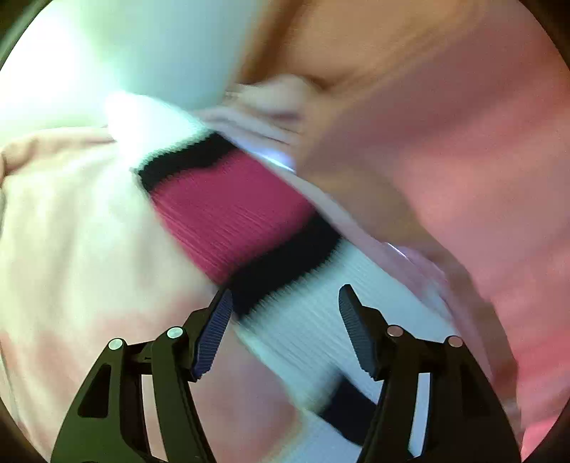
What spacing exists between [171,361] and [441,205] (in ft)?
1.01

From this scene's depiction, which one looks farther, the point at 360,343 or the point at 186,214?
the point at 186,214

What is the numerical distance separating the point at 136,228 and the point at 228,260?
0.267 ft

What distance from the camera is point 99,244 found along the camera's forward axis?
12.6 cm

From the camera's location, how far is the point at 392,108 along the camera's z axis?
176 mm

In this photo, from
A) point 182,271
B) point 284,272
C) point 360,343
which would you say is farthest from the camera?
point 284,272

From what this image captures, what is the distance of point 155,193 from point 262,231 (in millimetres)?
106

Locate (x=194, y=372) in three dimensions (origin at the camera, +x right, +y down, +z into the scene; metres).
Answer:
(-0.031, 0.049, 0.061)

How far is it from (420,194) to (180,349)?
291 millimetres

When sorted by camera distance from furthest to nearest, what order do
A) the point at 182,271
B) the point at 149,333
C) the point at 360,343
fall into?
1. the point at 182,271
2. the point at 149,333
3. the point at 360,343

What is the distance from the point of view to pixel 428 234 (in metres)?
0.26

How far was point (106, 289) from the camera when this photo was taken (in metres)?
0.11

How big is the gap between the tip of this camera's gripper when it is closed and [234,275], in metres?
0.05

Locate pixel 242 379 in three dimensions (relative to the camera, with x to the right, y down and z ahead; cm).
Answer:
(-2.8, 10.3, 12.7)

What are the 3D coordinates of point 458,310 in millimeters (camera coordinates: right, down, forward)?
(302, 135, 271)

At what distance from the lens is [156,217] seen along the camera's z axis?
0.16m

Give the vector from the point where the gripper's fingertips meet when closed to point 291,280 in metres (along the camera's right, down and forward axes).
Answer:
(0.008, 0.007, 0.055)

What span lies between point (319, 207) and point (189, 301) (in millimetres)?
177

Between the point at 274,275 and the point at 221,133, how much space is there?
18.7 cm

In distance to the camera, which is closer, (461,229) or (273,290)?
(273,290)

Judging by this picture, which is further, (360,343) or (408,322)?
(408,322)

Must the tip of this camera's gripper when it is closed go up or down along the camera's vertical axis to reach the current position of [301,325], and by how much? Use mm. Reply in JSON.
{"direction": "down", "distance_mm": 41}

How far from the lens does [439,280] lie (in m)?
0.28

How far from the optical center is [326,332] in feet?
0.56

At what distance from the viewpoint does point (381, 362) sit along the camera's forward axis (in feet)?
0.21

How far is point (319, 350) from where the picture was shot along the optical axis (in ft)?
0.53

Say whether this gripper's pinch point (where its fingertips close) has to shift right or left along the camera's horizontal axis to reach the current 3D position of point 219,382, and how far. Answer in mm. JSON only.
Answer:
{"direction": "left", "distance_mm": 43}
